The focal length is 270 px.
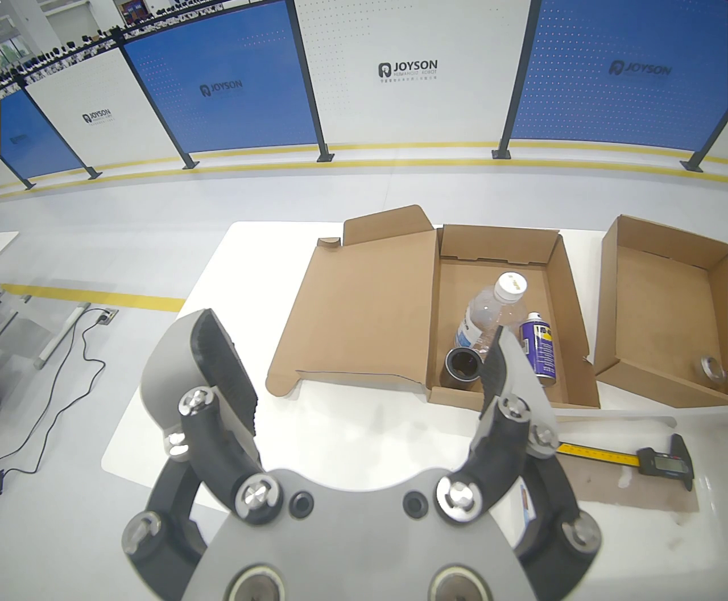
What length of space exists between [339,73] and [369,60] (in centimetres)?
23.6

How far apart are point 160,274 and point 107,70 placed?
1.966m

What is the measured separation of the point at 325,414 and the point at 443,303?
0.931 ft

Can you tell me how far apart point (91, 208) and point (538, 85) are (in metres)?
4.043

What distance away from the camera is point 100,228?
7.574 feet

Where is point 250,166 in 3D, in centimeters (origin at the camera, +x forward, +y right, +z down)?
(251.1, -102.8, -138.3)

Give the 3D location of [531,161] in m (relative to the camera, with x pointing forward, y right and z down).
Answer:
(2.018, 1.320, -1.169)

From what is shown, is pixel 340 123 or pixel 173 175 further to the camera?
pixel 173 175

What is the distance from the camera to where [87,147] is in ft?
9.145

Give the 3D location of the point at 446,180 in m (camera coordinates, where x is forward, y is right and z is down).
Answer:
(1.999, 0.649, -0.986)

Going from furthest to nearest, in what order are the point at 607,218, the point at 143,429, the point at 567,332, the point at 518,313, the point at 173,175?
the point at 173,175, the point at 607,218, the point at 143,429, the point at 567,332, the point at 518,313

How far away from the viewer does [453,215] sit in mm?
1788

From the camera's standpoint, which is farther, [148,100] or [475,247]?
[148,100]

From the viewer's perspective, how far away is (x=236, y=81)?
2058 mm

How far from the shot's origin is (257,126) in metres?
2.360

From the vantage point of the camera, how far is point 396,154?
7.447 feet

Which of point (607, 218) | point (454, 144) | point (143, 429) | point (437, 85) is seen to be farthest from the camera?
point (454, 144)

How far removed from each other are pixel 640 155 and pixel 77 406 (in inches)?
161.58

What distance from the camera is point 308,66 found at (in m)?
1.900

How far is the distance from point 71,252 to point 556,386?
3.332 metres

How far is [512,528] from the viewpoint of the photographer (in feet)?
1.047

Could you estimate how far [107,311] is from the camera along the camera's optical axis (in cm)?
170.3

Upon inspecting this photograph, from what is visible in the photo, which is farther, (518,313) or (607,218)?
(607,218)
